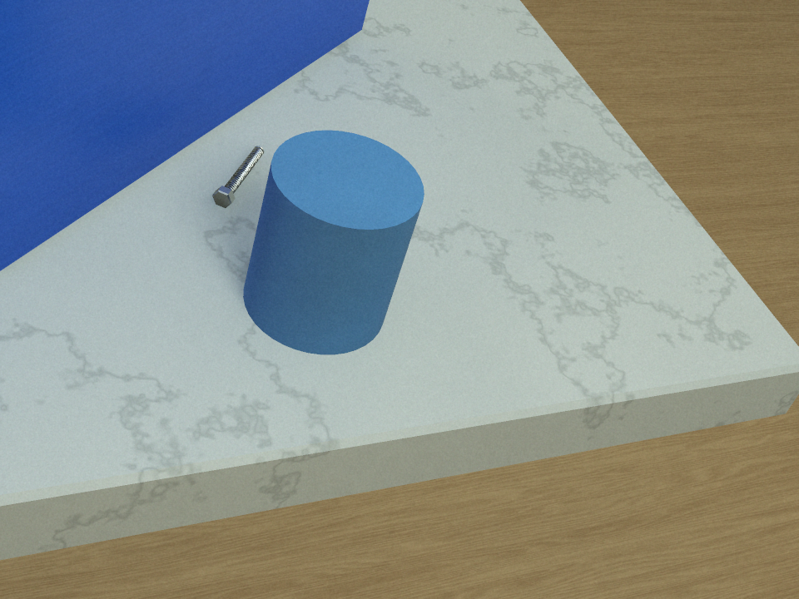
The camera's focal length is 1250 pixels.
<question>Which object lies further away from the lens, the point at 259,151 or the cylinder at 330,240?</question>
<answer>point at 259,151</answer>
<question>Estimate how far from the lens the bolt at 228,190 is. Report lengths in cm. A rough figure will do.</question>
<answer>42</answer>
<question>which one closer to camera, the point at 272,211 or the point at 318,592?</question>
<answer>point at 272,211</answer>
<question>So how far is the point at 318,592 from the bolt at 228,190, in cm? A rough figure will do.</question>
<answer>74</answer>
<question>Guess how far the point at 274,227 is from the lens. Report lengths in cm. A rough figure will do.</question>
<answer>36</answer>
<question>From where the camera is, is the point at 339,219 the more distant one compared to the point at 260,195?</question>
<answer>no</answer>
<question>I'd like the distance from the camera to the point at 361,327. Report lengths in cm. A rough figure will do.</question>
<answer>38</answer>
